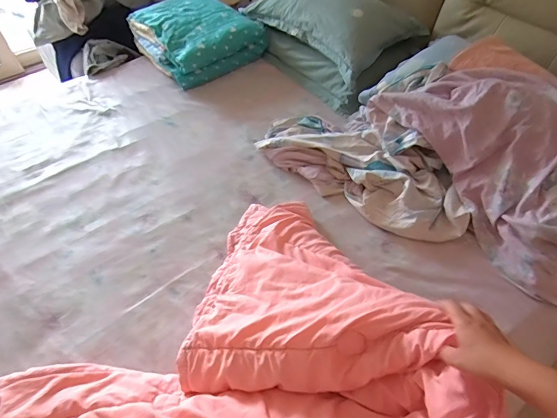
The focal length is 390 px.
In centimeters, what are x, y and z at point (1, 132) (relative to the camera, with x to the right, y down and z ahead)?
(-90.2, -25.0, 130.4)

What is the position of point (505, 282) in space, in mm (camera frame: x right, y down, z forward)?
(591, 190, 981)

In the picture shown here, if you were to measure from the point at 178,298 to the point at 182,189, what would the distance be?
0.348 metres

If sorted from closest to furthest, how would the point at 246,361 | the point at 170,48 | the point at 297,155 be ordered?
the point at 246,361
the point at 297,155
the point at 170,48

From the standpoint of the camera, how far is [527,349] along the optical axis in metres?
0.955

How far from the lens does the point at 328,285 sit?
0.754 m

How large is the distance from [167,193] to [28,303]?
1.431 feet

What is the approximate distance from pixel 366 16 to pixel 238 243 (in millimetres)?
904

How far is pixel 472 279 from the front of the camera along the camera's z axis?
1009 mm

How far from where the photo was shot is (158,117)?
1.373 metres

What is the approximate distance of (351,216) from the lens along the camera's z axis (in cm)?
112.9

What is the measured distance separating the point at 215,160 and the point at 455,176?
0.721 m

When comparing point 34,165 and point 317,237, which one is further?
point 34,165

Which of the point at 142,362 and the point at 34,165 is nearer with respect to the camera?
the point at 142,362

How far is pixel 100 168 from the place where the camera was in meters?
1.234

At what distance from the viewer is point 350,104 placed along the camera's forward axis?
1.384m

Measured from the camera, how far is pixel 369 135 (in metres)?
1.218

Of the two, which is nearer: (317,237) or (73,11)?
(317,237)

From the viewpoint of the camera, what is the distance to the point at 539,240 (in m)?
0.915

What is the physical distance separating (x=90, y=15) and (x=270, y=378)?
1.640 metres

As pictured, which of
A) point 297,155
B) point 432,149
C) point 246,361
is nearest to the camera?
point 246,361

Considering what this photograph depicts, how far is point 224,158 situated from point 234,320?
592 millimetres

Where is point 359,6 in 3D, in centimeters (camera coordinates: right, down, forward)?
(28.1, -70.5, 130.9)
